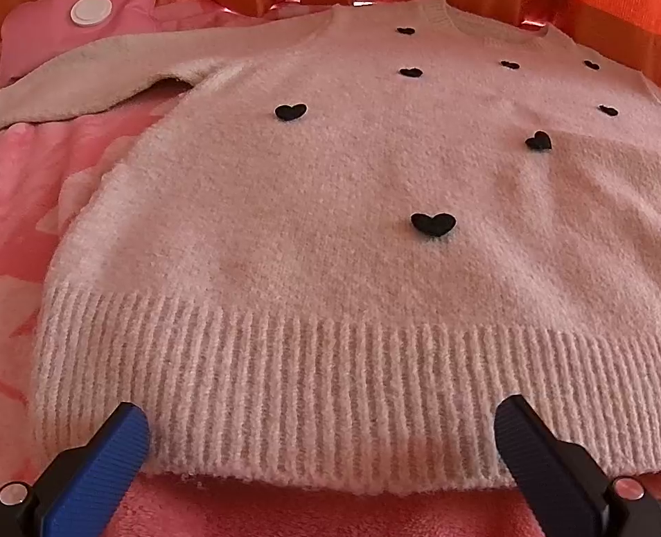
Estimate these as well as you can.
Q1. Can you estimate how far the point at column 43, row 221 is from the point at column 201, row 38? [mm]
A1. About 290 millimetres apart.

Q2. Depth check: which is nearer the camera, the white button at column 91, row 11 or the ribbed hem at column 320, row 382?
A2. The ribbed hem is closer to the camera.

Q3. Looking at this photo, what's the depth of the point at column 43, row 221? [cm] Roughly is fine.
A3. Depth: 20 centimetres.

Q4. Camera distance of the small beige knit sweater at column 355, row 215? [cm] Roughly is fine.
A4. Close to 17 centimetres.

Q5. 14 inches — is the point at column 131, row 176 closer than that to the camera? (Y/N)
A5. Y

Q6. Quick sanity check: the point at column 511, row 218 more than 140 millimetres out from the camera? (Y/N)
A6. Y

